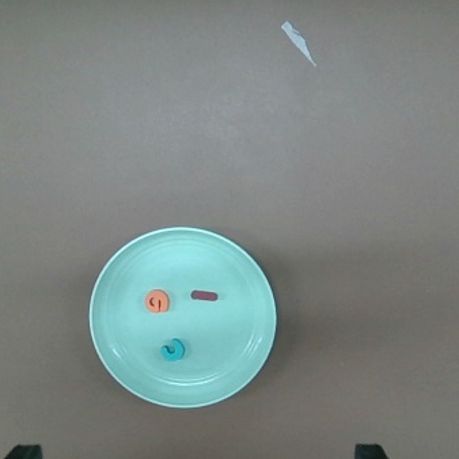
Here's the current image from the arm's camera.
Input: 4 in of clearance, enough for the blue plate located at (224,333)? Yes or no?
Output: No
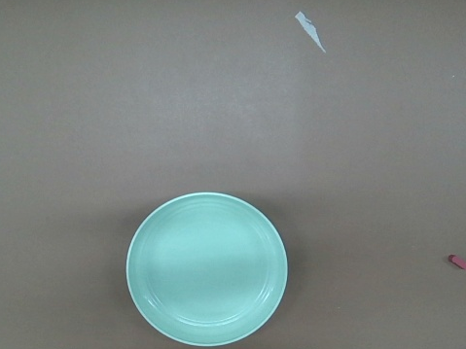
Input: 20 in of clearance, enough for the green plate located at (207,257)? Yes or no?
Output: Yes
